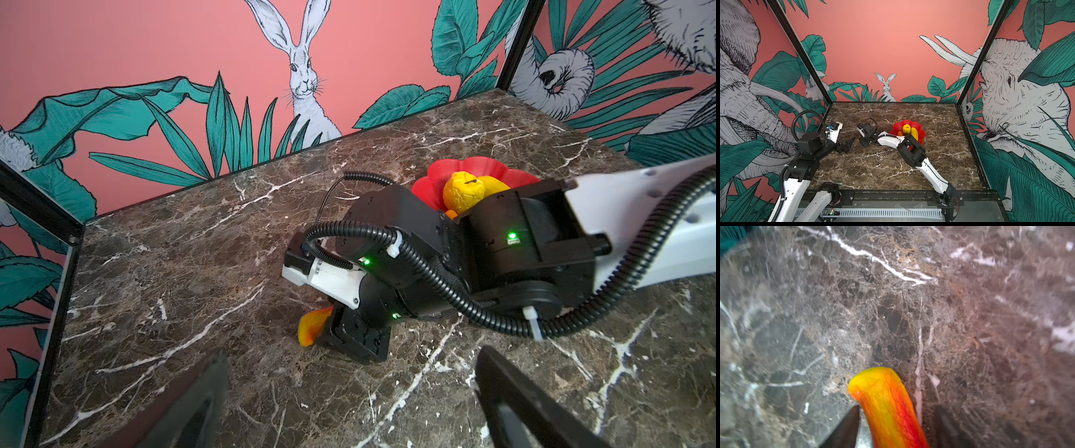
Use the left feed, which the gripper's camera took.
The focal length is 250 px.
**What's the depth of the red flower-shaped fruit bowl at pixel (430, 174) in this frame? A rough figure will do. Write numbers in words.**
fifty-one centimetres

**What's the depth of the orange-red tapered fruit at pixel (312, 328) in this frame? A rough figure will do. Write numbers in words.**
thirty-two centimetres

**What's the depth of the bumpy yellow fruit at pixel (463, 190) in this frame? A rough figure will do. Write numbers in words.**
forty-three centimetres

**What's the depth of the spot at (389, 148) in this frame? A rough figure will do. Write numbers in words.**
sixty-two centimetres

**What's the depth of the spot at (586, 156) in this frame? A rough figure will do. Write numbers in words.**
fifty-nine centimetres

**What's the depth of the spot at (75, 175) in this frame? A rough figure will do. Write numbers in words.**
forty-six centimetres

